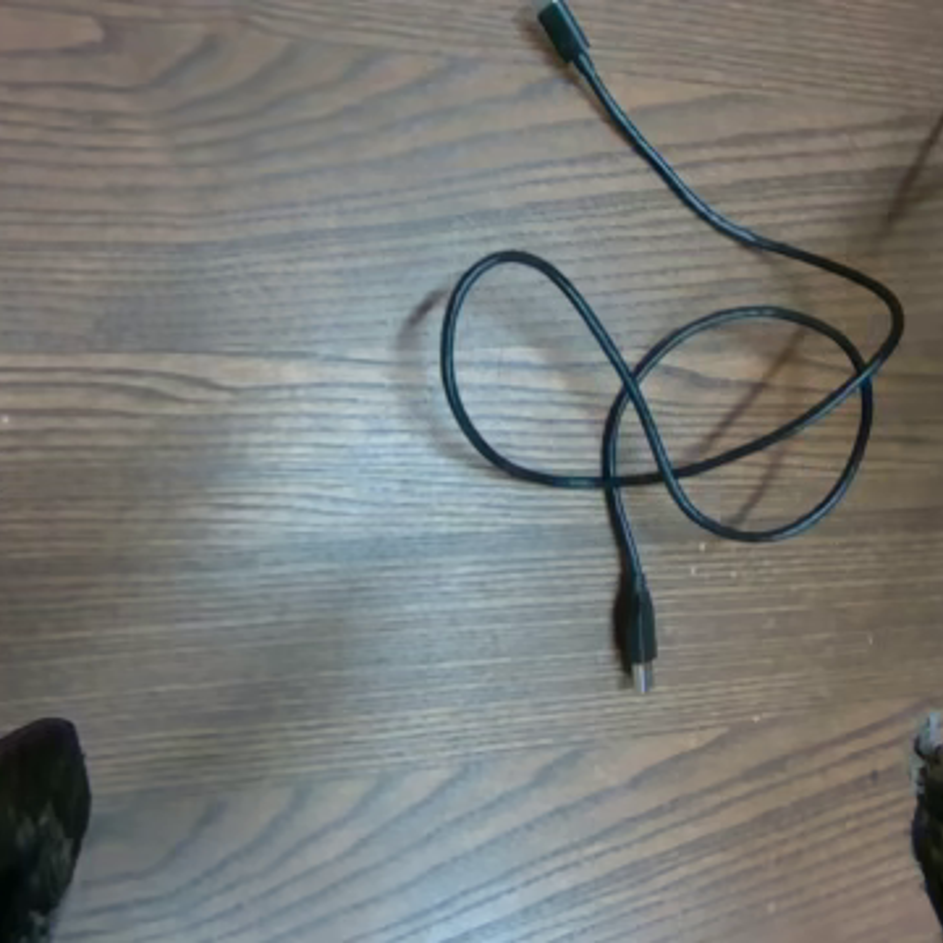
Left of the end effector or right of it, where's the small plug at (635, 614)? Answer in a sentence.
Answer: It's right for the small plug at (635, 614).
How much farther forward along the tool axis is the small plug at (635, 614) than the fingertips? (Unit: m) Tell me briefly.
Answer: 0.221 m or so.
